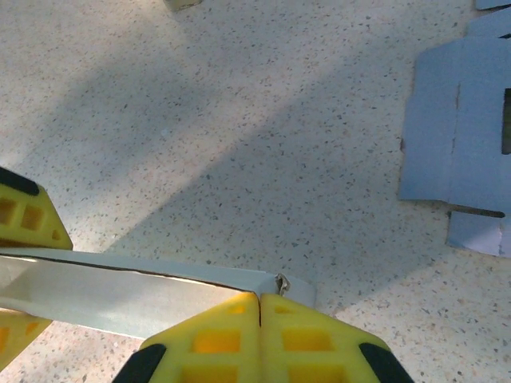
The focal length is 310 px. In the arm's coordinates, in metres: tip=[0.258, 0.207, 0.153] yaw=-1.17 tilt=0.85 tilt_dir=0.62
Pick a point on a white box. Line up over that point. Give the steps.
White box: pixel (120, 290)
Where the gripper would land: (310, 312)
Error right in the image ≈ -0.057 m
Error up in the image ≈ 0.007 m
Image right, in the arm's axes = (cos(yaw), sin(yaw)) = (cos(-1.17), sin(-1.17)) = (0.390, -0.921)
Image up, in the arm's axes = (-sin(yaw), cos(yaw)) = (0.921, 0.390)
Move = error right * image right + error up * image up = -0.057 * (0.390, -0.921) + 0.007 * (0.921, 0.390) = (-0.016, 0.055) m
New position = tip + move = (0.258, 0.207) + (-0.016, 0.055) = (0.242, 0.262) m
Length of the move = sqrt((-0.016)^2 + 0.055^2) = 0.057 m
Already lined up (within 0.02 m)? 0.057 >= 0.02, so no
